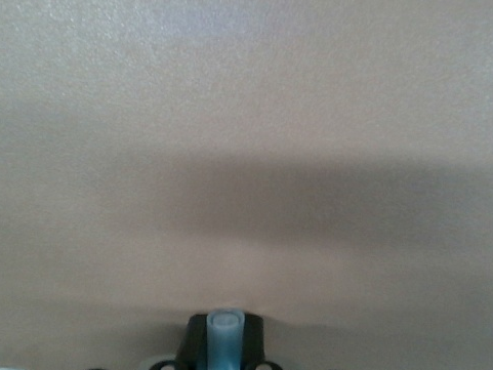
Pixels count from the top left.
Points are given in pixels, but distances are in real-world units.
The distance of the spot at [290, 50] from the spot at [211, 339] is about 10.6 cm.
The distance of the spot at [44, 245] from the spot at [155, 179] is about 5.0 cm.
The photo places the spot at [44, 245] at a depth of 15.1 cm.
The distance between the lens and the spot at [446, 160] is 14.4 cm.
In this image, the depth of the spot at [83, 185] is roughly 14.6 cm.
